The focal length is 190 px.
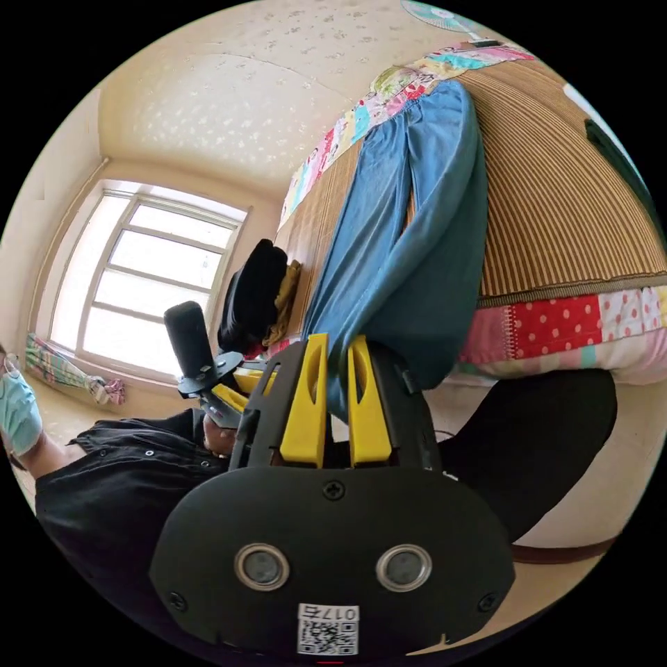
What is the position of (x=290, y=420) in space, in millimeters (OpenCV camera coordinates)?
(-17, 30, 70)

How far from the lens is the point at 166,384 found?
132.1 centimetres

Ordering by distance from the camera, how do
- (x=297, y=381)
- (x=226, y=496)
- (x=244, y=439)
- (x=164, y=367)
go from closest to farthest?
(x=226, y=496) → (x=244, y=439) → (x=297, y=381) → (x=164, y=367)

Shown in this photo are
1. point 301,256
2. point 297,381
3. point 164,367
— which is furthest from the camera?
point 164,367

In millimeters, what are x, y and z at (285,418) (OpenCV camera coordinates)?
(-19, 30, 70)

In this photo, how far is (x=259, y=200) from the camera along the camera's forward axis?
5.645 ft

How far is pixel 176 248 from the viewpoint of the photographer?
1.452 meters

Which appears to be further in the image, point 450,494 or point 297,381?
point 297,381

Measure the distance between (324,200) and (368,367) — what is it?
832 mm

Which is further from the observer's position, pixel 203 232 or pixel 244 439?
pixel 203 232

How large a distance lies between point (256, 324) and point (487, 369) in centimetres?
67.2

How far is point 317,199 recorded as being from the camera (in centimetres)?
75.2

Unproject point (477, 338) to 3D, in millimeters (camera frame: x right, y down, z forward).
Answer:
(165, -2, 187)

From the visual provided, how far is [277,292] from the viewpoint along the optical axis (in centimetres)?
69.7

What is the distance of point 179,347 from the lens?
0.525ft

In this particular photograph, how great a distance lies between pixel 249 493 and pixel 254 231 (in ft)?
7.191

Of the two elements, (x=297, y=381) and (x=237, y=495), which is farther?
(x=297, y=381)

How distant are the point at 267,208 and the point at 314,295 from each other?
194.8 centimetres

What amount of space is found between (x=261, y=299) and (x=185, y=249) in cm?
169.3

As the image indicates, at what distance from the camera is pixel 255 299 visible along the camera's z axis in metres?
0.651

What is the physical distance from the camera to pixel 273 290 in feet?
2.260

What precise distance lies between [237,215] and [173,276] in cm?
93.2

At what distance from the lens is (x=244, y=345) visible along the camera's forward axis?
775 millimetres
